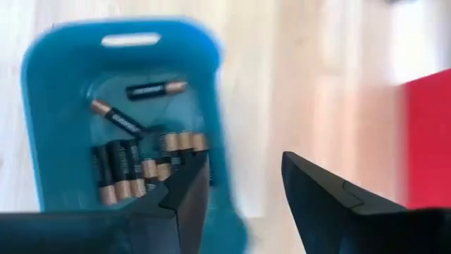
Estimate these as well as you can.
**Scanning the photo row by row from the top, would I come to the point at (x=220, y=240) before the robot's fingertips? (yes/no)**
No.

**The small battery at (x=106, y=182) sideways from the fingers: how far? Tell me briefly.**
Probably 9.8 cm to the left.

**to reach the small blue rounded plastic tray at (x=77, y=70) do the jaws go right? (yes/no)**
No

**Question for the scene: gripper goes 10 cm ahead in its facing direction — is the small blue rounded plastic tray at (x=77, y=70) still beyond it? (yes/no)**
No

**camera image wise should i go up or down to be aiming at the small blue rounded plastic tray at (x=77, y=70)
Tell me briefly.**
In the picture, up.

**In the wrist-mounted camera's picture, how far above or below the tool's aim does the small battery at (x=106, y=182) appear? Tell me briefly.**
Go 4.2 cm down.

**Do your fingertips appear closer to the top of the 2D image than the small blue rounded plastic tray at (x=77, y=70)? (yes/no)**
No.

